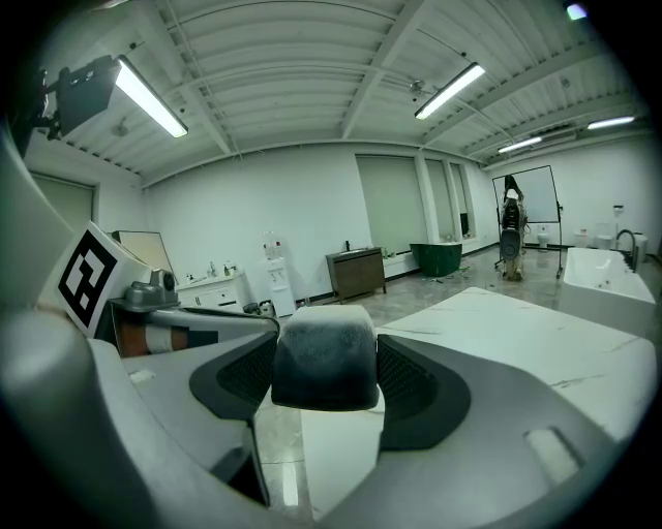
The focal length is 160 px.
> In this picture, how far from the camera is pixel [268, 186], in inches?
I'd estimate 91 in.
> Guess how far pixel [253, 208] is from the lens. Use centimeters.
The camera is 230 cm from pixel [253, 208].
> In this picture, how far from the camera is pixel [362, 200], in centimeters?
Roughly 263 cm.
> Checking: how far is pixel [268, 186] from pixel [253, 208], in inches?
The distance is about 17 in.
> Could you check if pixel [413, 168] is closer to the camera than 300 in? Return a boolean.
True
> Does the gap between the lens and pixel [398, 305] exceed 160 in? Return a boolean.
False
